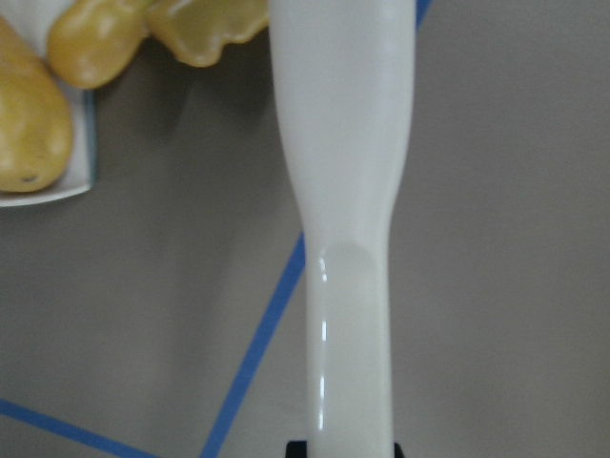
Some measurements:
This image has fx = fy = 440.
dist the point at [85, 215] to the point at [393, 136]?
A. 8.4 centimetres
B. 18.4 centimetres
B. 18.4 centimetres
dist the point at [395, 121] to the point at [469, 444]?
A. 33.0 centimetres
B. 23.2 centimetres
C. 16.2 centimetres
B. 23.2 centimetres
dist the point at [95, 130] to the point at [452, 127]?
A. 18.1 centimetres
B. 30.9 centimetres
A. 18.1 centimetres
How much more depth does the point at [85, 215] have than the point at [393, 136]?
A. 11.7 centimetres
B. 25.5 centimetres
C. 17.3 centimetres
A. 11.7 centimetres
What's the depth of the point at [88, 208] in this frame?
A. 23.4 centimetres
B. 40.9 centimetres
A. 23.4 centimetres
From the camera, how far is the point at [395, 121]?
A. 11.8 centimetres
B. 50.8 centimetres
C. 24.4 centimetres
A. 11.8 centimetres
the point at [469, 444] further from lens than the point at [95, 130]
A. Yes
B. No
A. Yes
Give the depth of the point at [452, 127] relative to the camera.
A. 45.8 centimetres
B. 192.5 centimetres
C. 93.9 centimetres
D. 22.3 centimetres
D. 22.3 centimetres
